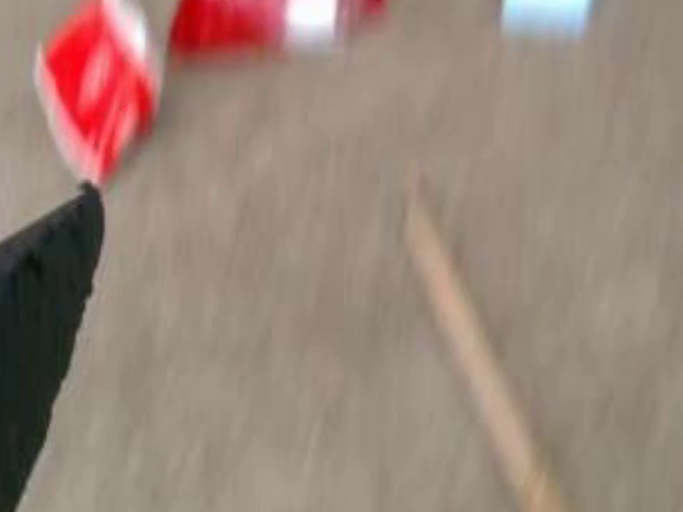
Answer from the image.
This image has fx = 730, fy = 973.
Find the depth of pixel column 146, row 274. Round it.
57 cm
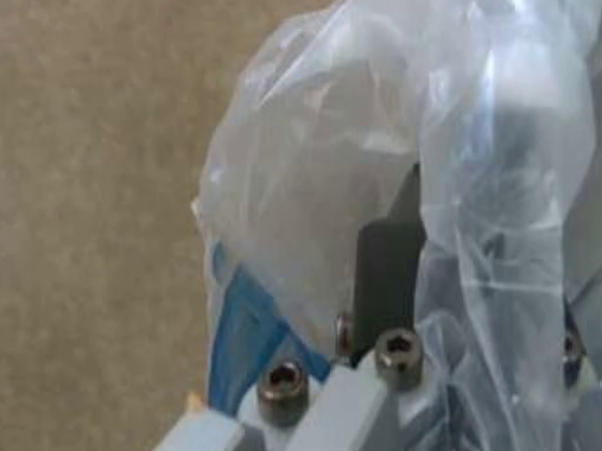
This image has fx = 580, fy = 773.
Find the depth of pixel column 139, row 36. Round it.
42 cm
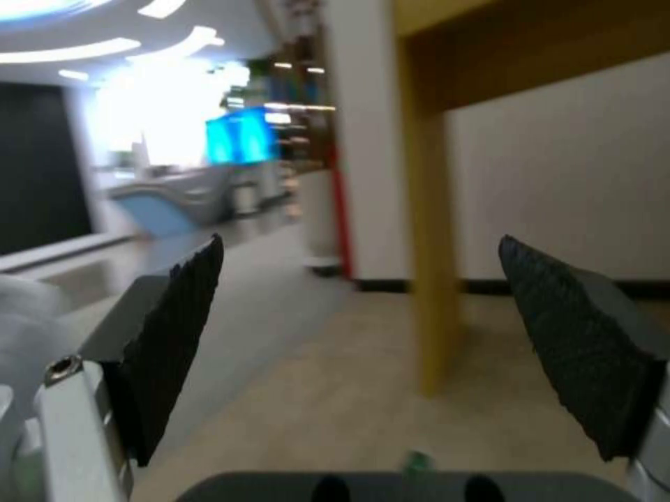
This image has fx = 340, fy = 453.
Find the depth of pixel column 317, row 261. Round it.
198 cm
